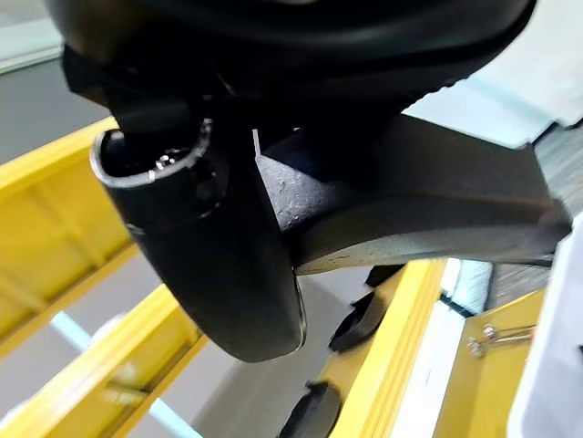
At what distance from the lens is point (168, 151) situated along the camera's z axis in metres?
0.056

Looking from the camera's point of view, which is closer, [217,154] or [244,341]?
[217,154]

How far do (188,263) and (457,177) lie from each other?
0.298 feet

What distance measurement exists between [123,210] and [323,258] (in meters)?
0.055

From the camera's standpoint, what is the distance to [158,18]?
0.042m

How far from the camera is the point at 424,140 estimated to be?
0.309ft

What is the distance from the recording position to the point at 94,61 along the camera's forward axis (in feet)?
0.157

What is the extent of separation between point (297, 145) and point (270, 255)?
0.111 ft

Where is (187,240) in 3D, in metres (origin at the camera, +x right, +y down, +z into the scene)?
(-0.023, 0.003, 0.061)

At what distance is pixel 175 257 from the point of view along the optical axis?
0.065m

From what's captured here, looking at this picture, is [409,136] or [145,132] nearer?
[145,132]

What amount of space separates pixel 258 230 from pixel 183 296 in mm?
29

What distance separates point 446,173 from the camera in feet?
0.306

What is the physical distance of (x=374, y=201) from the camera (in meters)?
0.079

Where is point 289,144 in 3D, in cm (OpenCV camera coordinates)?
(0.0, -2.5, 8.3)

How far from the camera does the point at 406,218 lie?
87 mm

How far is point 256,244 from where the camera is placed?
0.067 metres

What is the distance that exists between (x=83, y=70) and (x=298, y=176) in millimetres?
52

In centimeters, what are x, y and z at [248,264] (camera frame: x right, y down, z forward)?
(-1.0, 0.9, 6.9)
